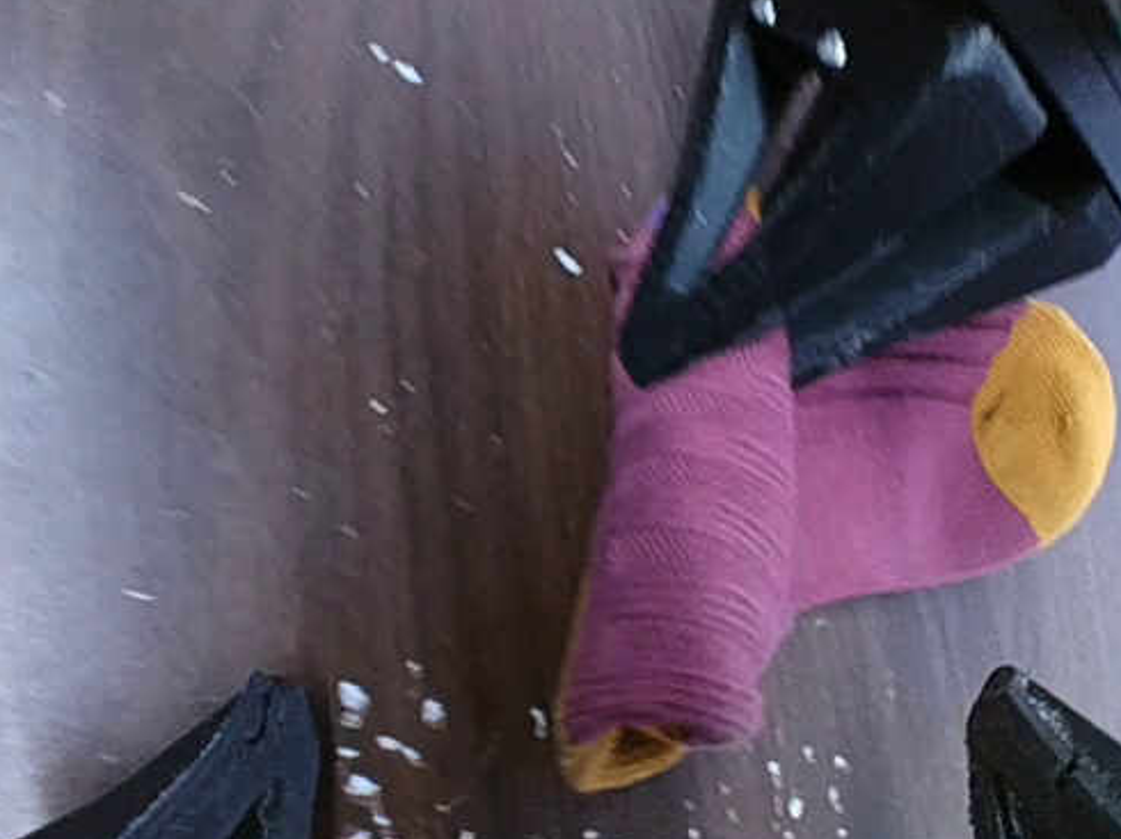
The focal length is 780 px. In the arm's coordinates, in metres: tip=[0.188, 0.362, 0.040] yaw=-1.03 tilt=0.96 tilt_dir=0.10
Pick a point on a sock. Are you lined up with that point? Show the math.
Sock: at (760, 504)
Where the gripper would land if it went straight down: (639, 730)
Offset right in the image ≈ 0.016 m
Offset up in the image ≈ 0.031 m
Image right, in the arm's axes = (cos(yaw), sin(yaw)) = (cos(-1.03), sin(-1.03)) = (0.515, -0.857)
Image up, in the arm's axes = (-sin(yaw), cos(yaw)) = (0.857, 0.515)
Move = offset right × image right + offset up × image up = 0.016 × (0.515, -0.857) + 0.031 × (0.857, 0.515) = (0.035, 0.002) m
New position = tip + move = (0.188, 0.362) + (0.035, 0.002) = (0.223, 0.364) m
Length of the move = √(0.035² + 0.002²) = 0.035 m
Lined up (within 0.02 m)? 0.035 ≥ 0.02, so no
